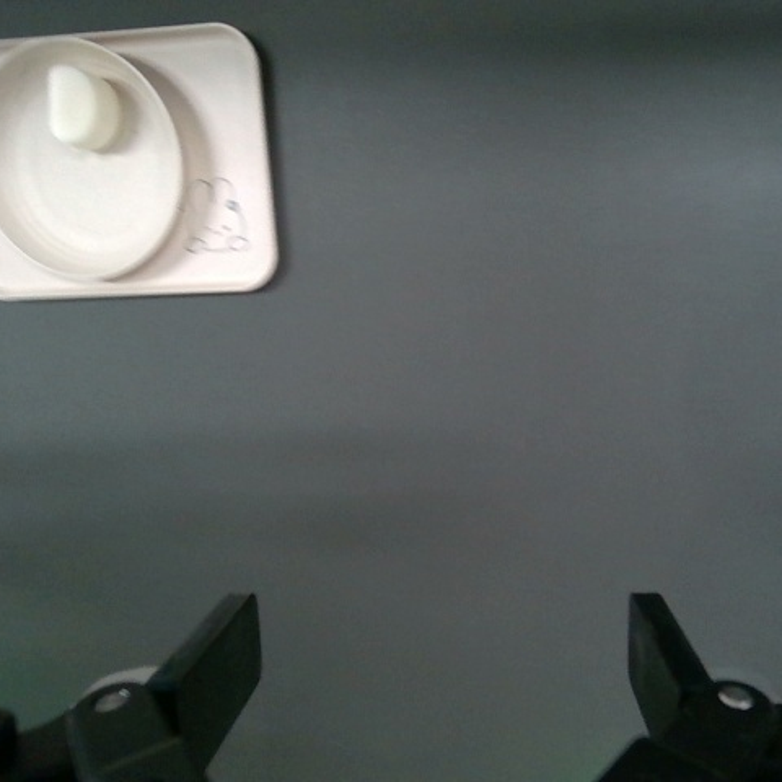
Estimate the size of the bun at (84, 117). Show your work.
Actual size ≈ 6.0 cm
Opposite edges: (84, 72), (84, 149)
Size in the image = 149 - 72 = 77 px
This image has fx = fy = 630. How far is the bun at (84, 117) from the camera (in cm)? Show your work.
Depth = focal length * actual size / size in the image = 630 * 6.0 / 77 = 49.1 cm
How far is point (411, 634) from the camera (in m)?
0.619
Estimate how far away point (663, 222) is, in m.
0.518
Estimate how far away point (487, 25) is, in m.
0.503
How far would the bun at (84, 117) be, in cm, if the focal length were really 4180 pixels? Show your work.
Depth = focal length * actual size / size in the image = 4180 * 6.0 / 77 = 325.7 cm
